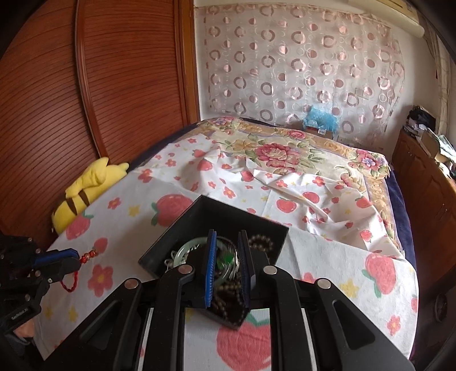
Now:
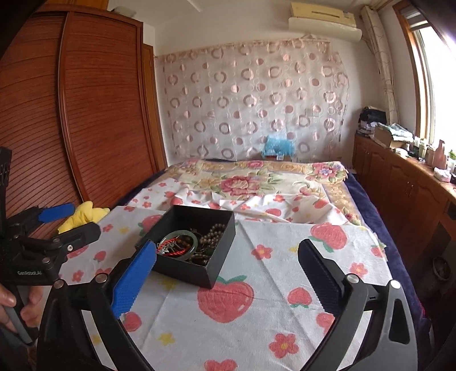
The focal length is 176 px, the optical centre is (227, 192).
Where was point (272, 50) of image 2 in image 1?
[328, 19]
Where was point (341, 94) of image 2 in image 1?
[395, 84]
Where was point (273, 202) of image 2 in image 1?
[312, 184]
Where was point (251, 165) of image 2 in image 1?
[292, 134]
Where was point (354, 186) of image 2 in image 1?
[393, 188]
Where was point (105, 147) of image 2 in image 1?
[130, 96]
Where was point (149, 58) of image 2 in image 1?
[189, 7]
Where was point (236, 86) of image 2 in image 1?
[284, 47]
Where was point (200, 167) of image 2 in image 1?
[236, 127]
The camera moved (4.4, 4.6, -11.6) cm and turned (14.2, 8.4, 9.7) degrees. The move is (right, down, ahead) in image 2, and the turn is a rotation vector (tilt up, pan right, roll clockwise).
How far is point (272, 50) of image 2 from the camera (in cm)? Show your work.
In image 1: (328, 19)
Lens distortion: too large to triangulate
Depth ≈ 145.4 cm
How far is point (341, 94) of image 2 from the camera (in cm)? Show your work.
In image 1: (395, 84)
Lens distortion: too large to triangulate
Depth ≈ 146.1 cm
